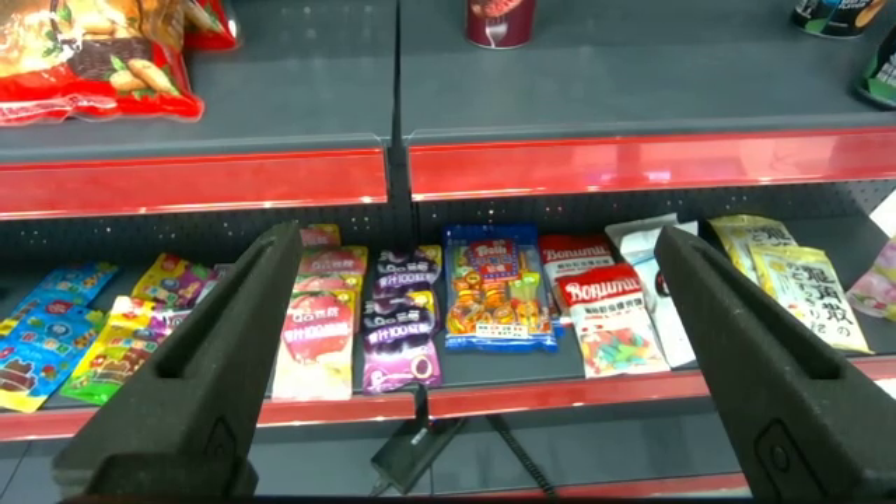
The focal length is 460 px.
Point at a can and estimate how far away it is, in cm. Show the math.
Pixel: (506, 28)
Edges: (466, 24), (532, 24)
Size in the image = 532 - 466 = 66 px
True size: about 5.9 cm
Distance from the camera = focal length * true size / size in the image = 460 * 5.9 / 66 = 41.1 cm
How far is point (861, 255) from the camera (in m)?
0.75
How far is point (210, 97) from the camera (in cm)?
36.0
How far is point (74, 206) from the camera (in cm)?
32.8
